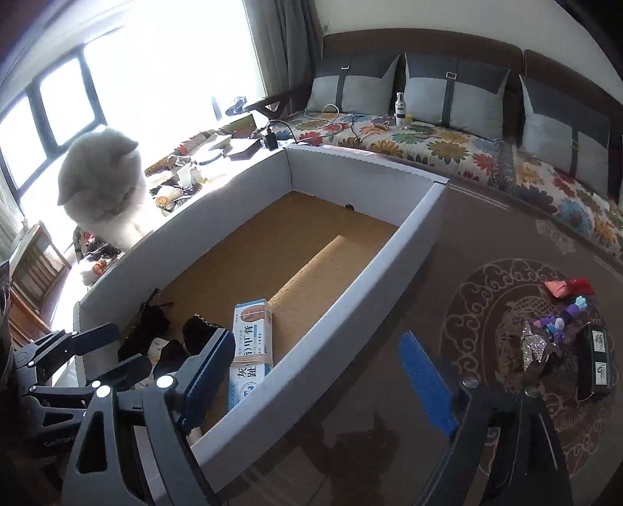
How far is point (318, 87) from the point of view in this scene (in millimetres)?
1200

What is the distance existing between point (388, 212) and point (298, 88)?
1.505 meters

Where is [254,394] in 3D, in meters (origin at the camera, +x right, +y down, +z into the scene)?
(-0.036, 0.076, 0.125)

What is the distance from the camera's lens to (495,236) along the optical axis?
1.012 feet

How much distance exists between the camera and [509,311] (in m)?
0.224

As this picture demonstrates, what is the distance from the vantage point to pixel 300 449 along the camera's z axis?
176 mm

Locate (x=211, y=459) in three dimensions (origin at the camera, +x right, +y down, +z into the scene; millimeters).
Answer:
(-61, 113, 97)

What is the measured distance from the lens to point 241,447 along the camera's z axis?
0.402 ft

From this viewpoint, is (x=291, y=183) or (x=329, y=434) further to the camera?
(x=291, y=183)

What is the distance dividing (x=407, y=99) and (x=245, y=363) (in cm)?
132.7

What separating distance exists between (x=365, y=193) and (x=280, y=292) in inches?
7.86

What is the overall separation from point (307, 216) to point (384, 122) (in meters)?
0.919

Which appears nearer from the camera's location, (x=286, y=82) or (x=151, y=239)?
(x=151, y=239)

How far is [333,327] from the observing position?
0.492ft

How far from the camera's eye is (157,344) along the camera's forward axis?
237mm

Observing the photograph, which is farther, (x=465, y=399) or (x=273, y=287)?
(x=273, y=287)

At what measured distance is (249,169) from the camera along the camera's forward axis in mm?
375
